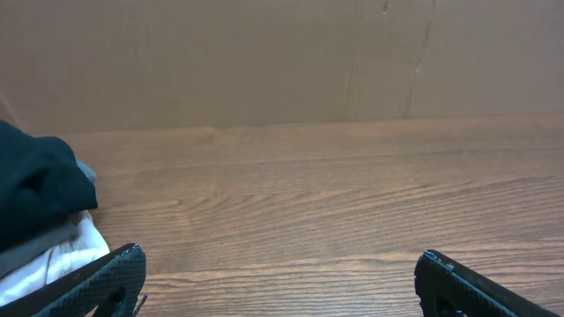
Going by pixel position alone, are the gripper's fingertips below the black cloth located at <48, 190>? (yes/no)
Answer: Yes.
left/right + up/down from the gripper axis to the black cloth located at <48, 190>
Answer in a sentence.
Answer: The alignment correction needed for the black cloth located at <48, 190> in the end effector's frame is 196 mm to the left and 56 mm down.
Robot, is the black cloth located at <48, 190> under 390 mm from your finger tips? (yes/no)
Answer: yes
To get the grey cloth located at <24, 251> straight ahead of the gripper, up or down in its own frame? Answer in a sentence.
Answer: In the gripper frame, the vertical direction toward the grey cloth located at <24, 251> is down.
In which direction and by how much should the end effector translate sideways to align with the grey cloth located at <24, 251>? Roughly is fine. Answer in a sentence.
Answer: Compared with the fingertips, the grey cloth located at <24, 251> sits off to the side by 218 mm to the left.
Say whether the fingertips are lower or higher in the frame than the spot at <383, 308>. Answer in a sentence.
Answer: The fingertips are higher in the frame.
